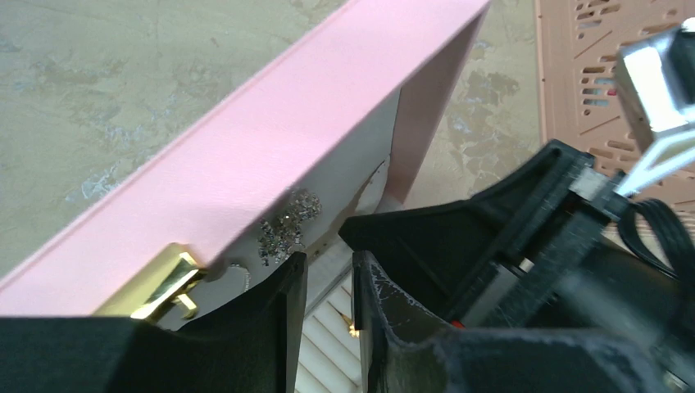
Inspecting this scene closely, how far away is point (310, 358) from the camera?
23.1 centimetres

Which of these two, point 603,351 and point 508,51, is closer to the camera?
point 603,351

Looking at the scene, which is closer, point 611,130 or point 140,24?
point 611,130

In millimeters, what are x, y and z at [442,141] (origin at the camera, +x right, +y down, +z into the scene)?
(91, -59, 355)

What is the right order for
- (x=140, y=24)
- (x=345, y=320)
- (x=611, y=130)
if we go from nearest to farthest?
(x=345, y=320) → (x=611, y=130) → (x=140, y=24)

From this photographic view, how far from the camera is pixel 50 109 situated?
0.975 ft

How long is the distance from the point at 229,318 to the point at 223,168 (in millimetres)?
36

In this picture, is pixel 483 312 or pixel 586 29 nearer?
pixel 483 312

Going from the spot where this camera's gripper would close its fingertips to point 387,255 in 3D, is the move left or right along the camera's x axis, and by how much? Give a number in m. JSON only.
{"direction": "right", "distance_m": 0.026}

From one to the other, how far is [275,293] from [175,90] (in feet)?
0.96

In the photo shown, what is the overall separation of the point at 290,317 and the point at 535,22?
0.45m

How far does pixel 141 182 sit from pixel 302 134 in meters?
0.04

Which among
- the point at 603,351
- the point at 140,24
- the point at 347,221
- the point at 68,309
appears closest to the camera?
the point at 603,351

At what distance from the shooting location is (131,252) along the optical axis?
8.1 cm

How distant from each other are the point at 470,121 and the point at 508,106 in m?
0.05

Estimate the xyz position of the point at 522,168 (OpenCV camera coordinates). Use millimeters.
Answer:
(68, -13, 140)

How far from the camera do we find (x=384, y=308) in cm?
8.5

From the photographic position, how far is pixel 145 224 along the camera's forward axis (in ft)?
0.27

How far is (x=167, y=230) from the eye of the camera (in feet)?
0.27

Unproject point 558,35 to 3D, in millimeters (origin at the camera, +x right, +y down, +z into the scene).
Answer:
(218, -174, 369)

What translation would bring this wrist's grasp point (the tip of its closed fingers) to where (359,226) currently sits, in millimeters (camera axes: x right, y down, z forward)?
(11, -10, 48)

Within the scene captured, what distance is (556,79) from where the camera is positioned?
363mm

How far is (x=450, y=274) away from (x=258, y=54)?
283 millimetres

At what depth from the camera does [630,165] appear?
273 millimetres

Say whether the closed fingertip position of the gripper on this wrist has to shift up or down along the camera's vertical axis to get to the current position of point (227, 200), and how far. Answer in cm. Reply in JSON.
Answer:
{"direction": "up", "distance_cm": 2.5}

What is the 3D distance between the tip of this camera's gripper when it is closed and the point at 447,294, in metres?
0.05

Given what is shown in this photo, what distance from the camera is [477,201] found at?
0.501ft
